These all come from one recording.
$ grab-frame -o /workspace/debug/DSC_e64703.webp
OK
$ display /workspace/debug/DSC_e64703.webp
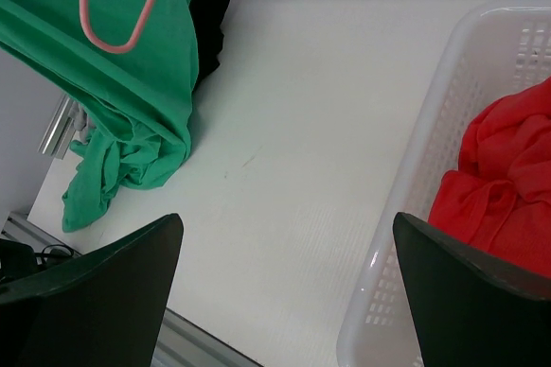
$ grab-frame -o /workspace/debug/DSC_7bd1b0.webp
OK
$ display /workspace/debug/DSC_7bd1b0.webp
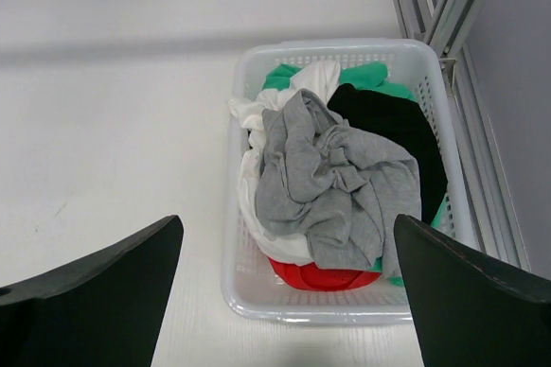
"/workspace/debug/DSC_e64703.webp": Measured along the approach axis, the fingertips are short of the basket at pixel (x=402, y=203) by 3.7 inches.
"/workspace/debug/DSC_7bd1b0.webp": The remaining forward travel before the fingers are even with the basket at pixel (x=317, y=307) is 2.1 inches.
